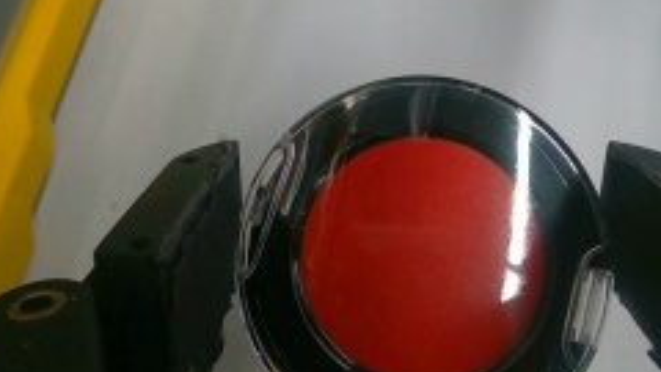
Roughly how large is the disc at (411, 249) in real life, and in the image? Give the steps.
True size ≈ 3.4 cm
Endpoints: (336, 173), (509, 347)
Size in the image = √((509 − 336)² + (347 − 173)²) = 245 px
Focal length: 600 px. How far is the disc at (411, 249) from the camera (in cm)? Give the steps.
Distance = focal length × true size ÷ size in the image = 600 × 3.4 ÷ 245 = 8.3 cm
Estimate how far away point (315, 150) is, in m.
0.09
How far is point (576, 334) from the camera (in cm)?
8.3
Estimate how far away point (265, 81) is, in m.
0.18
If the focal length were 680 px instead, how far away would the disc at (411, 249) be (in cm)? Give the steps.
Distance = focal length × true size ÷ size in the image = 680 × 3.4 ÷ 245 = 9.4 cm
